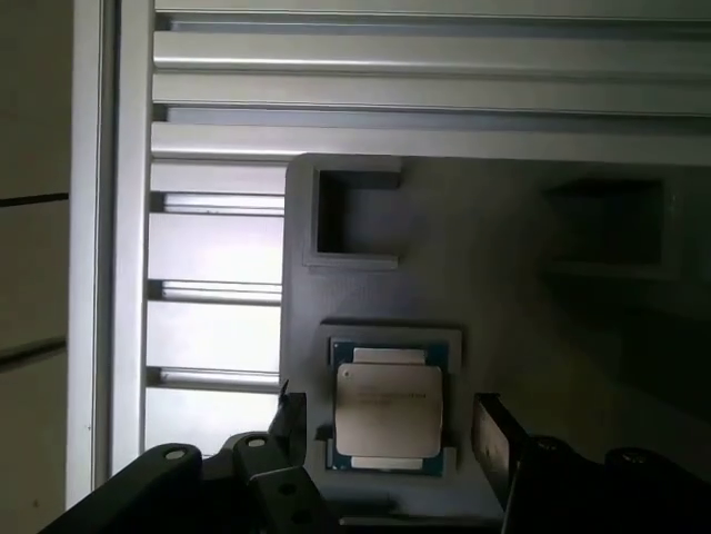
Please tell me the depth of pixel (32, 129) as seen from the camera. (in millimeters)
around 1017 millimeters
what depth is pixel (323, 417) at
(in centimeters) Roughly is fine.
around 19 centimeters
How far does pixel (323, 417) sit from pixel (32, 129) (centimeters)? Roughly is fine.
around 118 centimeters
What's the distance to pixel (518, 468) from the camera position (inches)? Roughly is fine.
around 4 inches
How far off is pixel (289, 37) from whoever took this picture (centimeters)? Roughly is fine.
around 19 centimeters
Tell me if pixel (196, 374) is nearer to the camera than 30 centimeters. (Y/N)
Y
